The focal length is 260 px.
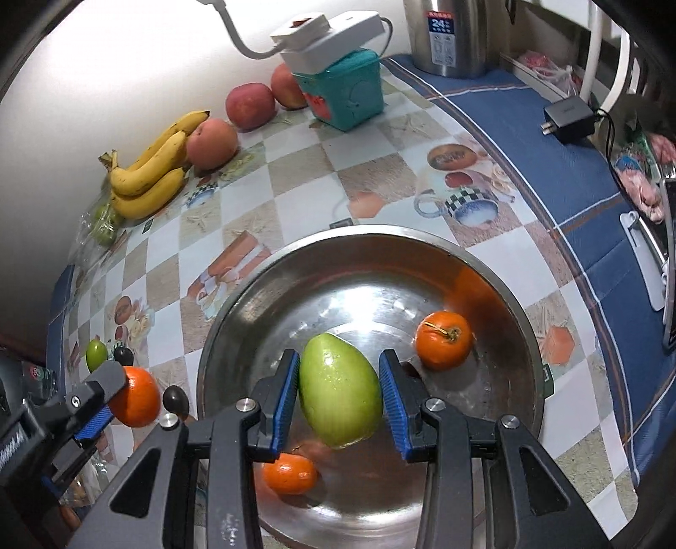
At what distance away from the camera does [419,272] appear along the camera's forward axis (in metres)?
0.175

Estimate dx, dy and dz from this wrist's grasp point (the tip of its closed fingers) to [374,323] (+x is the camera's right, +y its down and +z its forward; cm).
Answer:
(2.6, -1.3, 5.6)

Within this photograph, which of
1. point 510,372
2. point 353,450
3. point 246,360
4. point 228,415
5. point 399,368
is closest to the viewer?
point 228,415

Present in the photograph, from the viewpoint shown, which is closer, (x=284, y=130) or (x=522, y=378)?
(x=522, y=378)

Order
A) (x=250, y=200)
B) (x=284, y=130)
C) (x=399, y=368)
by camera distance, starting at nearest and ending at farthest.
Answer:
(x=399, y=368)
(x=250, y=200)
(x=284, y=130)

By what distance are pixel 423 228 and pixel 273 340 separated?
5.92 inches

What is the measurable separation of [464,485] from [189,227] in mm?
338

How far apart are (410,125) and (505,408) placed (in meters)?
0.289

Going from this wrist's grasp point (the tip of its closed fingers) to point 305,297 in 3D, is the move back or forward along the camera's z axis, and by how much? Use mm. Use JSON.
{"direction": "forward", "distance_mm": 72}

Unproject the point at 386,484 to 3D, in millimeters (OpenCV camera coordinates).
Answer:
(35, 138, 144)

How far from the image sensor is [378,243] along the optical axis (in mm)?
175

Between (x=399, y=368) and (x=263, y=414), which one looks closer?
(x=263, y=414)

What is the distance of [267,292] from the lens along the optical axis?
0.193 metres

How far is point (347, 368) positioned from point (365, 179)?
0.185 m

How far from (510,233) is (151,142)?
553mm

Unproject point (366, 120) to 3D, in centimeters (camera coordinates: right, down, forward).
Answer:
(3.5, -20.4, 26.0)

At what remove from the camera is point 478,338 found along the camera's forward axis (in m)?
0.157

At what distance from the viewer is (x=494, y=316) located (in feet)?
0.471

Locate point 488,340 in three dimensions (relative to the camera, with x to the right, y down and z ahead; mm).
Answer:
(102, 34, 151)

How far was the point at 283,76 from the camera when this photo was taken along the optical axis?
0.850 feet

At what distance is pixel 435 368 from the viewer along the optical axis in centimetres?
14.8

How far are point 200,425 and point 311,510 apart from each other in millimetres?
142

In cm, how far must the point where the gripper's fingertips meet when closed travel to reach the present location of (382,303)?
7.2

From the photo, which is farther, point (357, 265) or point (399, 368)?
point (357, 265)

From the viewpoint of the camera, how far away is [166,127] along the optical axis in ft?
1.031

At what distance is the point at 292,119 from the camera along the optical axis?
0.301 meters

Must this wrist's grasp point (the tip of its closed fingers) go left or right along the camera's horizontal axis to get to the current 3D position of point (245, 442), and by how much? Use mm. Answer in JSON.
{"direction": "left", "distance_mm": 28}
